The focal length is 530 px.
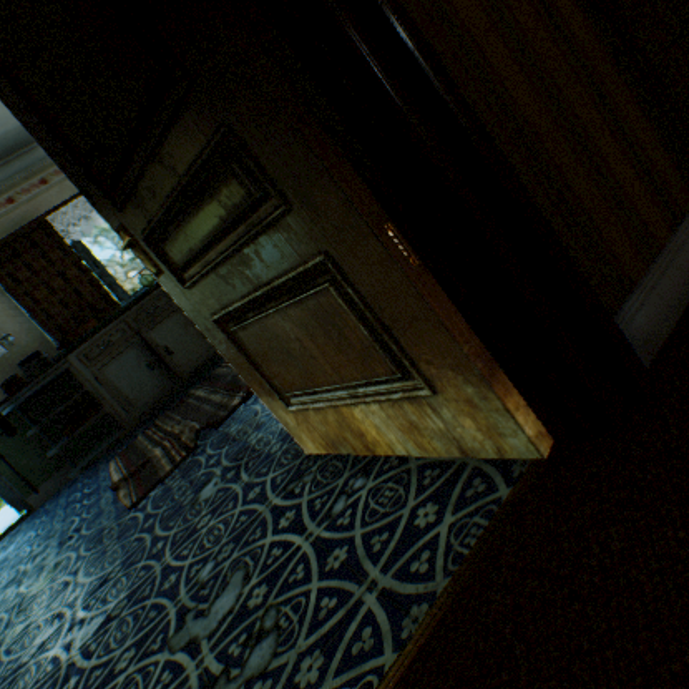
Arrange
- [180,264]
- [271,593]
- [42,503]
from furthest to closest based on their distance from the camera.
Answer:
[42,503] > [180,264] > [271,593]

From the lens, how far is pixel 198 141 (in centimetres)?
134

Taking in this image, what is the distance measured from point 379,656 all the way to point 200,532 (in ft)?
4.73

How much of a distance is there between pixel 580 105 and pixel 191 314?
1570 millimetres

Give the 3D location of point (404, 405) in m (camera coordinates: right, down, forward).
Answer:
(0.18, 0.17, 1.59)

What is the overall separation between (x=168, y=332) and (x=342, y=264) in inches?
197

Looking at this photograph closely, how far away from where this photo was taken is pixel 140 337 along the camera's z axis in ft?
19.3

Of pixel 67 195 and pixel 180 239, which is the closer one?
pixel 180 239

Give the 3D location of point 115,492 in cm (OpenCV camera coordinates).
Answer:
(-171, 108, 425)

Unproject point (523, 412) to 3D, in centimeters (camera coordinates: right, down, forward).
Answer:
(44, 16, 132)

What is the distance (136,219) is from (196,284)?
31 centimetres

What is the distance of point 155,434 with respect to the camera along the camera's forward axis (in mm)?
4992

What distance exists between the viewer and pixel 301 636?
1.45 metres

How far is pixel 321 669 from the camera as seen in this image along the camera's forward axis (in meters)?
1.31

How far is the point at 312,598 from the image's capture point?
5.07 ft

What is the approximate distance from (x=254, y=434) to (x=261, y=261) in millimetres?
1739

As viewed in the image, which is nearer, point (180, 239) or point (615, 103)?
point (615, 103)

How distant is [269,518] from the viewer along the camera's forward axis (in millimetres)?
2113

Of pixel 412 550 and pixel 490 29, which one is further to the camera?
pixel 412 550

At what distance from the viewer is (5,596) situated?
3.85 meters

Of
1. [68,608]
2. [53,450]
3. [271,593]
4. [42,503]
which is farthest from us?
[42,503]

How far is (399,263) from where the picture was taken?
1.18 metres

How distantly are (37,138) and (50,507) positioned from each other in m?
4.71
